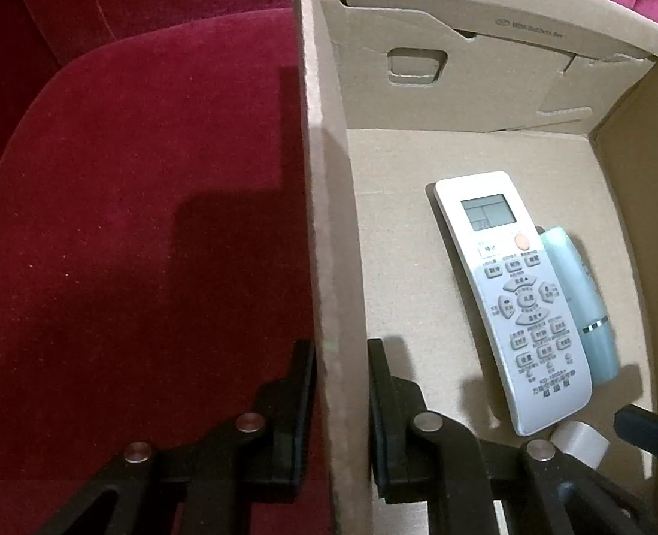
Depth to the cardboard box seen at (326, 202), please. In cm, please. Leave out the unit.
7.0
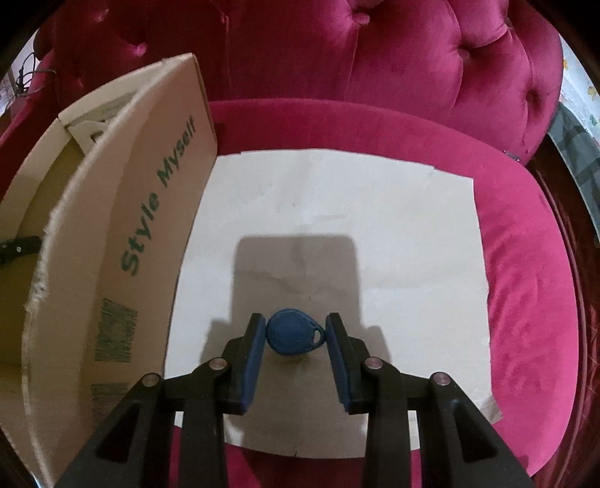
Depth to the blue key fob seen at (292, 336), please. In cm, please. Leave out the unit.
11.7
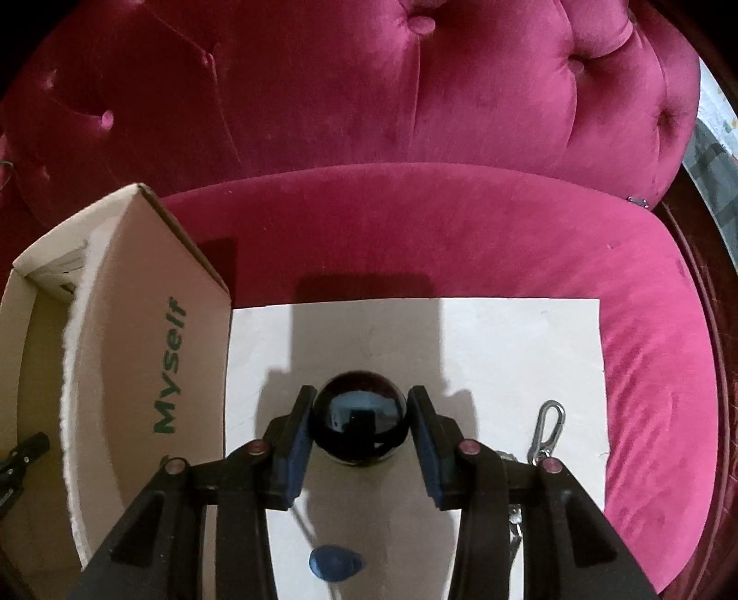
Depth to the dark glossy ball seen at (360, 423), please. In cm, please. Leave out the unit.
9.5
